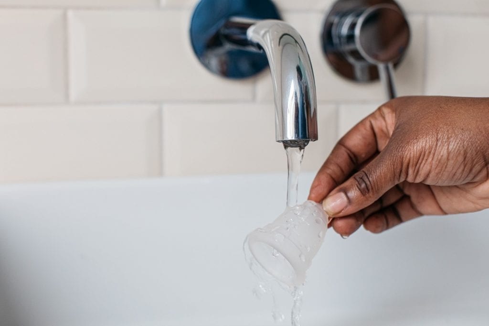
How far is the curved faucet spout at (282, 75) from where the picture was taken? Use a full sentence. In this image, the depth of the curved faucet spout at (282, 75) is roughly 52.6 centimeters.
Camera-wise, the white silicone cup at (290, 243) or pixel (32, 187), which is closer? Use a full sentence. Of the white silicone cup at (290, 243) and pixel (32, 187), the shallower in depth is the white silicone cup at (290, 243).
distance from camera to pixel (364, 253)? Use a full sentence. The distance between the camera and pixel (364, 253) comes out to 70.0 centimeters.
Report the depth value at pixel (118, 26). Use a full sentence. The distance between the camera and pixel (118, 26) comes out to 67.5 centimeters.
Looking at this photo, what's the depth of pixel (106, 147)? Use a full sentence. From the viewpoint of this photo, pixel (106, 147) is 68.7 centimeters away.
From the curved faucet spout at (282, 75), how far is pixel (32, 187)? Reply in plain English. Straight-line distance, the curved faucet spout at (282, 75) to pixel (32, 187): 23.2 centimeters.
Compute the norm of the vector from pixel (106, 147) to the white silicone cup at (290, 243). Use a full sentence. From pixel (106, 147) to the white silicone cup at (290, 243) it is 22.9 centimeters.
